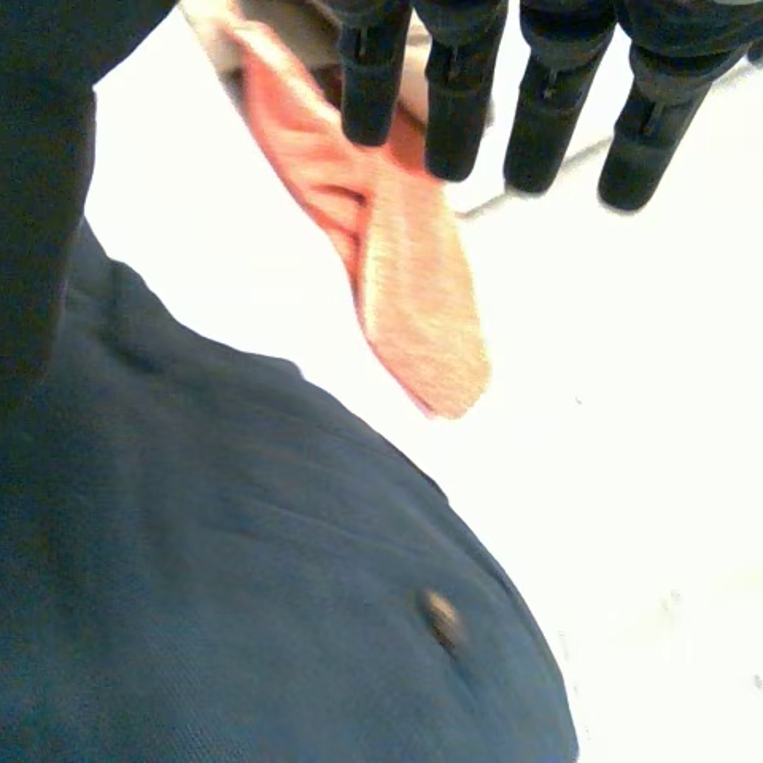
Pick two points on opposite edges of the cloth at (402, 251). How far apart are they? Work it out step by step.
Actual size: about 27.0 cm
Edge pixels: (293, 55), (481, 393)
Apparent size = sqrt((481 - 293)^2 + (393 - 55)^2) = 387 px
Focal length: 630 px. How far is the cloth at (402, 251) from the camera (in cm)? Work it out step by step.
Depth = focal length * actual size / apparent size = 630 * 27.0 / 387 = 44.0 cm
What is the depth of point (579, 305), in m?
0.767
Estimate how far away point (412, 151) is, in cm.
49.9
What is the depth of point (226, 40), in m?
0.413
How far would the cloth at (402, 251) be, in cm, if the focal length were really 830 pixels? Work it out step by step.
Depth = focal length * actual size / apparent size = 830 * 27.0 / 387 = 57.9 cm
